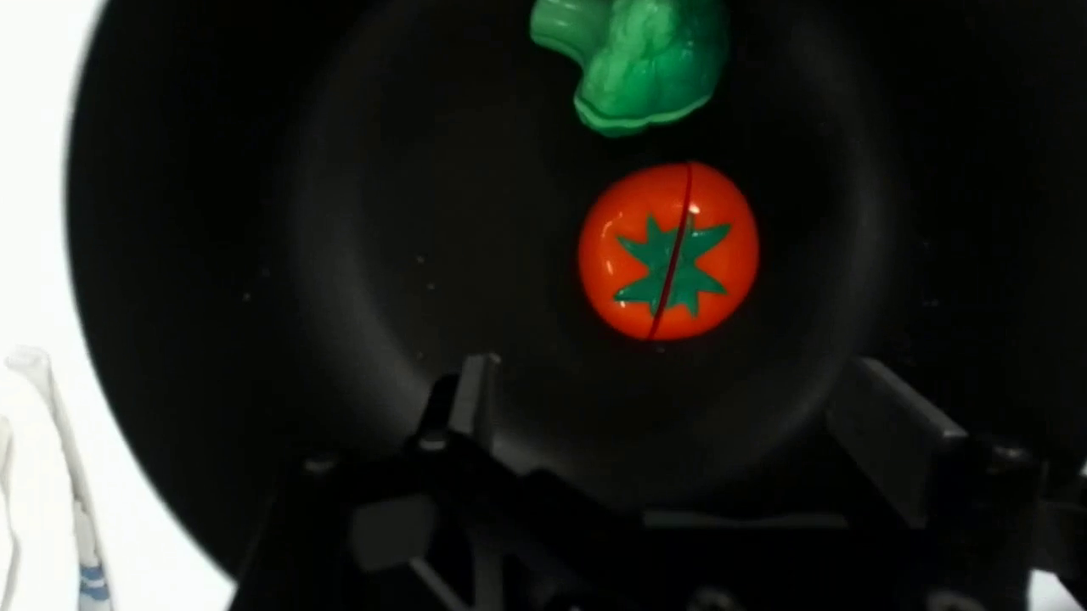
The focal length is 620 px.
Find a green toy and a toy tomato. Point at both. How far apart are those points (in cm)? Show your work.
Green toy: pixel (647, 45), depth ≈ 17.4 cm
Toy tomato: pixel (669, 238), depth ≈ 19.0 cm
Gap in the image plane ≈ 5.3 cm
Depth gap = 19.0 - 17.4 = 1.6 cm
Total distance = √(gap in the image plane² + depth gap²) = √(5.3² + 1.6²) = 5.5 cm
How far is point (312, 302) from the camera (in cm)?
23.8
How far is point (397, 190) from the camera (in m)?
0.239
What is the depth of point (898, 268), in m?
0.199
